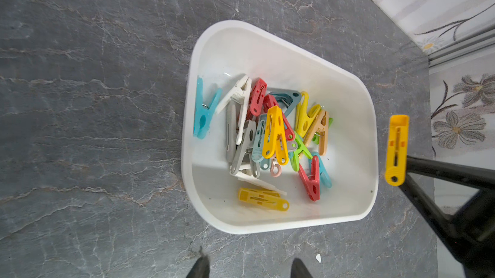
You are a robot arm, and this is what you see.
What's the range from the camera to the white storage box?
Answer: around 19.2cm
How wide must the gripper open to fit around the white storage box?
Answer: around 16.2cm
